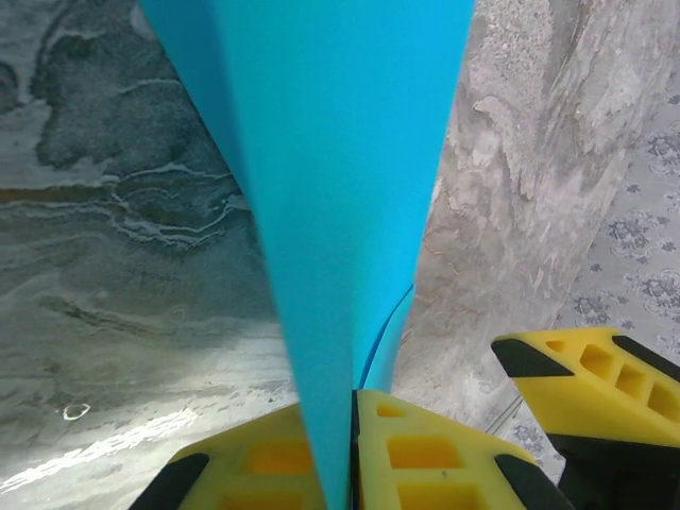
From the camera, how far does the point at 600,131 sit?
32.3 centimetres

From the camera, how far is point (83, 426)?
8.1 cm

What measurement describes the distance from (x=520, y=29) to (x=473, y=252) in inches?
3.94

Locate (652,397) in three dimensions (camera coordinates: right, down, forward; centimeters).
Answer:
(10.4, 4.8, 14.0)

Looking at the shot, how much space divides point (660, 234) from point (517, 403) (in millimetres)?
298

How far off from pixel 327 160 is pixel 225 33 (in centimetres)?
3.2

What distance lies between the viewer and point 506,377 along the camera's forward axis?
44.6 cm

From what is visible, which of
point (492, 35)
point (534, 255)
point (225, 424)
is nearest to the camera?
point (225, 424)

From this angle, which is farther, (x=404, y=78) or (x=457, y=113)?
(x=457, y=113)

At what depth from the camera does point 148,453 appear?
97 millimetres

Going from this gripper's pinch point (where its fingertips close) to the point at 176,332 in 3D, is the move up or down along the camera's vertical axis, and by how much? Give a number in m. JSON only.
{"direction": "up", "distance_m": 0.019}

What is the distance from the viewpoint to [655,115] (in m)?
0.526

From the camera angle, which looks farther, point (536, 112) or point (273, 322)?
point (536, 112)

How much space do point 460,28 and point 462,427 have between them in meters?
0.109

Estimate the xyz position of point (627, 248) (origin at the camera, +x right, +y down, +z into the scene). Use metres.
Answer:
(0.382, -0.010, 0.559)

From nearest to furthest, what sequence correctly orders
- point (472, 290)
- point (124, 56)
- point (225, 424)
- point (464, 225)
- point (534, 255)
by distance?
1. point (124, 56)
2. point (225, 424)
3. point (464, 225)
4. point (472, 290)
5. point (534, 255)

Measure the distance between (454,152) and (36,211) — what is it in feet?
0.423

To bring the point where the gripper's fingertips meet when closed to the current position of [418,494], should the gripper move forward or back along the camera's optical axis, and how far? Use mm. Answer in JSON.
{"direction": "back", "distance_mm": 35}

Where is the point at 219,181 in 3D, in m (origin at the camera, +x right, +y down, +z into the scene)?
(-0.025, -0.015, 0.082)

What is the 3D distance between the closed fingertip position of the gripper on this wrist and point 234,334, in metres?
0.034

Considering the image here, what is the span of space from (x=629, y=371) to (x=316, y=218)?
125 millimetres

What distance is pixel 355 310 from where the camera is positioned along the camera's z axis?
0.115 m

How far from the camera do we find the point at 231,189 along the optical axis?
8.5 cm

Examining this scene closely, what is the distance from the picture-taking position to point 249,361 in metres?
0.111

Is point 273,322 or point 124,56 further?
point 273,322

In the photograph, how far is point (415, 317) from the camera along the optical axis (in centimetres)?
18.7

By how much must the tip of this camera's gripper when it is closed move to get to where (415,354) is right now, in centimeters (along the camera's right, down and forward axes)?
(3.4, 1.4, 11.3)
